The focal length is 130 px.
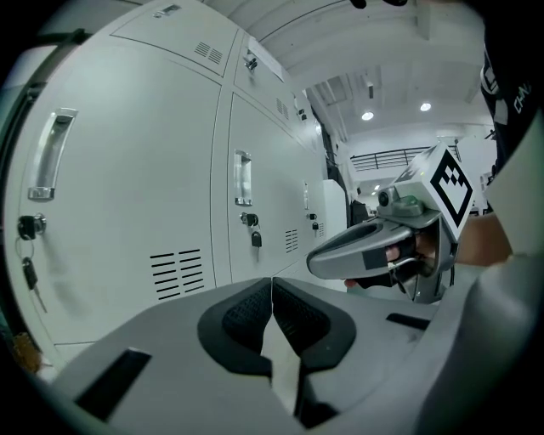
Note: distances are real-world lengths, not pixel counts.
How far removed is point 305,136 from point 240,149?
438 millimetres

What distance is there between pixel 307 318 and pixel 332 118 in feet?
20.98

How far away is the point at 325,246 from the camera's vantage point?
5.27 inches

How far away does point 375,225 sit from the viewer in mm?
122

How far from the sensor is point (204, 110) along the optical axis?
168 millimetres

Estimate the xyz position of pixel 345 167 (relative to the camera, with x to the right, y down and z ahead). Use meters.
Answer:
(0.857, -0.564, 1.313)

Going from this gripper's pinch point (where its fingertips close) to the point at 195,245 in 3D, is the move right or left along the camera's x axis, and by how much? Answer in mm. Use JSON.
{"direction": "left", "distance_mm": 114}

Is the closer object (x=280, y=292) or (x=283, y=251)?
(x=280, y=292)

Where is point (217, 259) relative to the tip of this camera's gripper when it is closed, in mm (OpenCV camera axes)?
(-93, 15, 79)

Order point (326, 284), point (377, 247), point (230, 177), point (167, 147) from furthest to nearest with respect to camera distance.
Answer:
1. point (326, 284)
2. point (230, 177)
3. point (167, 147)
4. point (377, 247)

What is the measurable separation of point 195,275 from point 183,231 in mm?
66

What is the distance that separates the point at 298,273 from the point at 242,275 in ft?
0.79

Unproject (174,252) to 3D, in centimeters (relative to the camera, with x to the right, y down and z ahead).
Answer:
(-12.5, 4.7, 14.1)

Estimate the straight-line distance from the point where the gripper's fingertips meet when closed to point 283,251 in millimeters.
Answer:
229

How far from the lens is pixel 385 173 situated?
4885 mm

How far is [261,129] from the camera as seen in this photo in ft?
0.93

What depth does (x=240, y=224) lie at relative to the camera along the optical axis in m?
0.23

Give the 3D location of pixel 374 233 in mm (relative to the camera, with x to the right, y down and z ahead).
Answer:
(100, 16, 105)

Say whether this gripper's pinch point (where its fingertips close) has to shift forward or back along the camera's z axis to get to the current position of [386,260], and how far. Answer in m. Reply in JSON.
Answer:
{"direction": "back", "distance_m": 0.028}

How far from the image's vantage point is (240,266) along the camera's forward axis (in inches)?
8.82

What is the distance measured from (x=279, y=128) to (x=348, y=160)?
1361mm

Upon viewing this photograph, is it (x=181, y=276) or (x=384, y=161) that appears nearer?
(x=181, y=276)

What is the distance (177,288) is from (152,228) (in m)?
0.09

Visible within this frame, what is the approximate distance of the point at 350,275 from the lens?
0.324ft

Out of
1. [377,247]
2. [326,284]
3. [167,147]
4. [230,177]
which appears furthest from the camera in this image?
[326,284]

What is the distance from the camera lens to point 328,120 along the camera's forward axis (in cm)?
409.4

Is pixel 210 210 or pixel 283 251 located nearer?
pixel 210 210
